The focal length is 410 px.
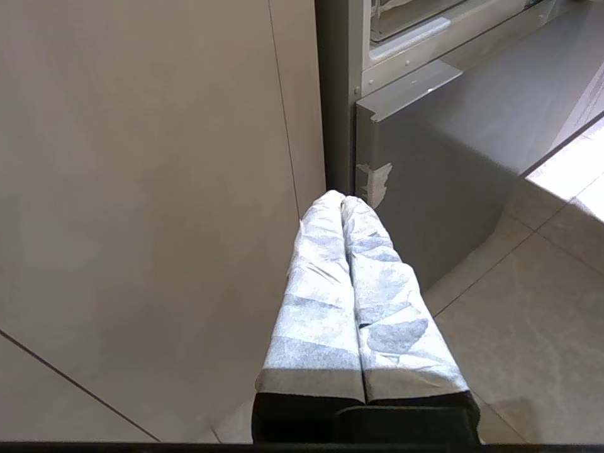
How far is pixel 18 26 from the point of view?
0.353m

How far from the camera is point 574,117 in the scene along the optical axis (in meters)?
1.490

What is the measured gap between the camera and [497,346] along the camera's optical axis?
1.188 meters

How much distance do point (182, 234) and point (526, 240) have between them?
1.259 m

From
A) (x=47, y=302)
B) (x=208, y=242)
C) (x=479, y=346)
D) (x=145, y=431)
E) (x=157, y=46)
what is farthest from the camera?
(x=479, y=346)

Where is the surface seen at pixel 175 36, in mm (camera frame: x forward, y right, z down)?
(441, -135, -204)

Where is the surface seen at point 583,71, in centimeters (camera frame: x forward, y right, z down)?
(126.0, 87.4, -48.2)

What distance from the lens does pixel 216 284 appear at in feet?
2.446

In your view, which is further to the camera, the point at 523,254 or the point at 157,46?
the point at 523,254

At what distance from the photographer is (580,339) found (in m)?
1.179

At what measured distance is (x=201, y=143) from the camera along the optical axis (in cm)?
54.4

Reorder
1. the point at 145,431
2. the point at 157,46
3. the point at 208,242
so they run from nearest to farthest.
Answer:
the point at 157,46
the point at 208,242
the point at 145,431

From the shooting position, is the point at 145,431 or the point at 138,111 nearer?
the point at 138,111

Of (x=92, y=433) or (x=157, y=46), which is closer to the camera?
(x=157, y=46)

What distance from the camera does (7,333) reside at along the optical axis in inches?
20.79

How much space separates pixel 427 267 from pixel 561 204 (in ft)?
2.394

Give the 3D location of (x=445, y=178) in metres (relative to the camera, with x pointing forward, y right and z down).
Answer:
(0.872, 0.305, -0.102)

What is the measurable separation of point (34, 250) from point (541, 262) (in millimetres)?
1423

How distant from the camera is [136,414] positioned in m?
0.834

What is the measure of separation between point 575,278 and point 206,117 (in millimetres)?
1312

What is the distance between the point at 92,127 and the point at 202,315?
43.3 centimetres

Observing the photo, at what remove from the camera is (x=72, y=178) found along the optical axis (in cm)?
46.2

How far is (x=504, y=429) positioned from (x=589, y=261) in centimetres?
66.6
